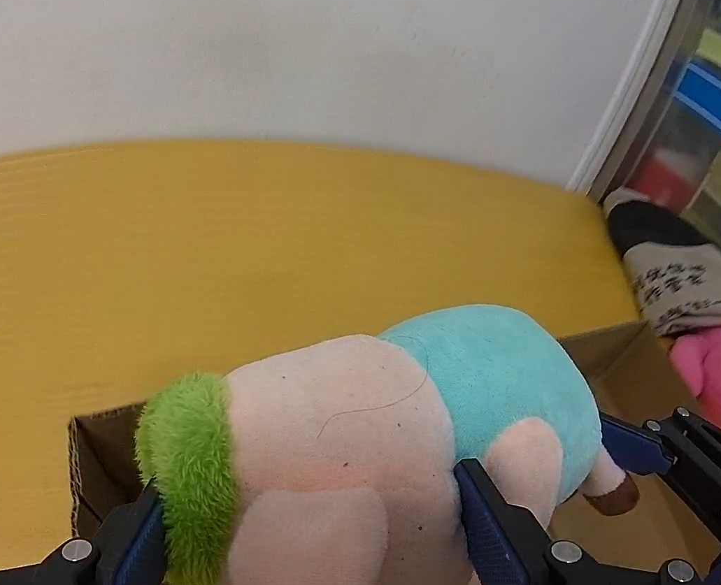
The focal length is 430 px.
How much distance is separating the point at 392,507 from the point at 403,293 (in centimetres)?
29.5

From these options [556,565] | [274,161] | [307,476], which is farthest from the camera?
[274,161]

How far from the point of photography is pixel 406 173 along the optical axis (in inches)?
23.98

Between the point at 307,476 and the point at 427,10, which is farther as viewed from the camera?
the point at 427,10

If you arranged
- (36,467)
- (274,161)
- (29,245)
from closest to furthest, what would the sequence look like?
(36,467) < (29,245) < (274,161)

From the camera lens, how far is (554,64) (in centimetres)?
63.7

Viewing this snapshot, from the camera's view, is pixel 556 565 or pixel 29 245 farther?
pixel 29 245

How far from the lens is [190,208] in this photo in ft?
1.310

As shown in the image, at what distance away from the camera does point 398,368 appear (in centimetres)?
12.9

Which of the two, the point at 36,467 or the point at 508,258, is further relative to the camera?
the point at 508,258

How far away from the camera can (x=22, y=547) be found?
0.137m

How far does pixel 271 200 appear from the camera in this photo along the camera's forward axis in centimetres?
44.9

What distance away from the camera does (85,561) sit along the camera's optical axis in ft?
0.196

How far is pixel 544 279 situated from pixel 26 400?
534 millimetres

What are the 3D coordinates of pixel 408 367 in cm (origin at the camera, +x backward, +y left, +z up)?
(-13.1, -1.5, -2.3)

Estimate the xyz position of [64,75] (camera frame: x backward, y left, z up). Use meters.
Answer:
(-0.410, 0.369, 0.300)

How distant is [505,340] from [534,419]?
31 millimetres

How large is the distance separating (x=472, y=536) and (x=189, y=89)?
0.575 m

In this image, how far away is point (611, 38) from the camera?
2.055 feet

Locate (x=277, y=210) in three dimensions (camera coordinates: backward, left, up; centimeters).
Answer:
(-43.5, 8.4, 8.6)

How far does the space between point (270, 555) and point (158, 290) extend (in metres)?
0.268

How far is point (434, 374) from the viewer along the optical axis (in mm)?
135

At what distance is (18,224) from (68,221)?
5.6 centimetres
